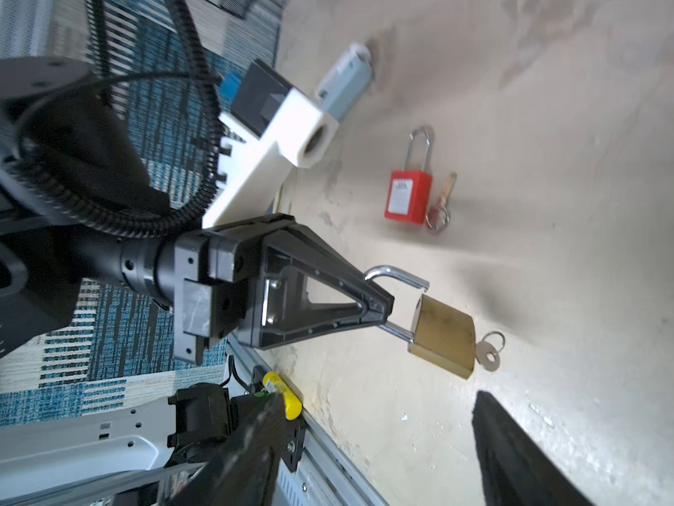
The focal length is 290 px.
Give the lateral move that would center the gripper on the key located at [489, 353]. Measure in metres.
right 0.085 metres
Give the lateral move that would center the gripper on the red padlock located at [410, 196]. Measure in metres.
right 0.033 metres
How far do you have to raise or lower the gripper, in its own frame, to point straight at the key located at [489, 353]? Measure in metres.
down 0.074 metres
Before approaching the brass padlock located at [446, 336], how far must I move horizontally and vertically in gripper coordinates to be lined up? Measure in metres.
right 0.044 metres and down 0.039 metres
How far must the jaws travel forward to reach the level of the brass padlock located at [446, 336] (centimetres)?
~7.6 centimetres
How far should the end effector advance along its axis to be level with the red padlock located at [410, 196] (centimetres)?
~19.7 centimetres
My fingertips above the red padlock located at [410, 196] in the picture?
no
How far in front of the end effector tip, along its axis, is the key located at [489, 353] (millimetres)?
~96 millimetres
